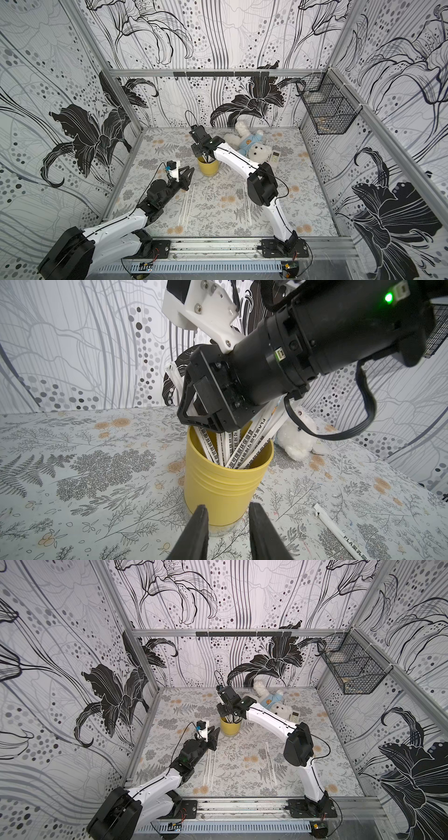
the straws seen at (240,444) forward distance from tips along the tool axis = 13 centimetres
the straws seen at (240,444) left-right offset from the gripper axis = right 2 centimetres
